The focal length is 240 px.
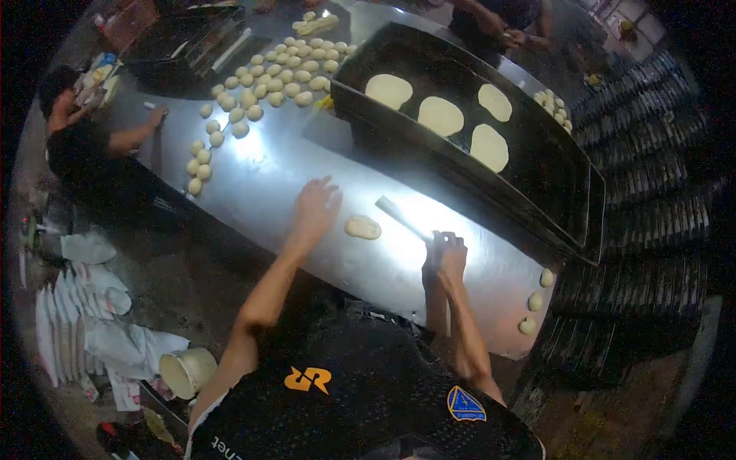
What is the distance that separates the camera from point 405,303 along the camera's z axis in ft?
1.87

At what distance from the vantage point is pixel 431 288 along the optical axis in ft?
1.82

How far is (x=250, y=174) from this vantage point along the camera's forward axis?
59.7cm

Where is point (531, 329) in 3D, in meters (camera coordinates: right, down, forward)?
(0.505, 0.292, 0.566)

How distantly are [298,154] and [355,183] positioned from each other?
0.19 m

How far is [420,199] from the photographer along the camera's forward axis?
0.61 meters

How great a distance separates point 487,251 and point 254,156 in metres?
0.72

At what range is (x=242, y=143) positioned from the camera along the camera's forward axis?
60.8 cm

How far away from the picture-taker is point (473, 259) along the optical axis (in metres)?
0.60

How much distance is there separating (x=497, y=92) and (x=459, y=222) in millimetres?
415

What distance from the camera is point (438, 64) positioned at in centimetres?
52.4

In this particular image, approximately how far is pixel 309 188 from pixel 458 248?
1.216ft

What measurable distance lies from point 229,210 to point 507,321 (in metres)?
0.86

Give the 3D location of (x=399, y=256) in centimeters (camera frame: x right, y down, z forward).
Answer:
(7.5, 5.2, 58.5)

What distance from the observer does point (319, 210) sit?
1.655 feet

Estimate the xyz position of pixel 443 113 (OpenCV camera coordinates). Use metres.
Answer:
(0.178, -0.293, 0.493)

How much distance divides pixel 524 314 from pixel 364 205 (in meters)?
0.58

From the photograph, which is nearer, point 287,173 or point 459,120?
point 459,120

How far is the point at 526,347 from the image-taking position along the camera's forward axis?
0.56m
